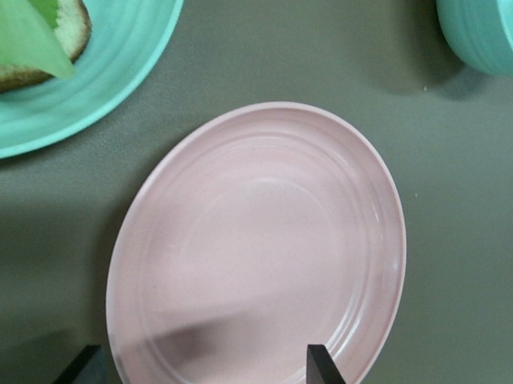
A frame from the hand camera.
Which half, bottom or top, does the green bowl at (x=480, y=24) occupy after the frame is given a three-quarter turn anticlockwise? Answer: bottom
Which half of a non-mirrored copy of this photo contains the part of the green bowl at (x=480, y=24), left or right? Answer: right
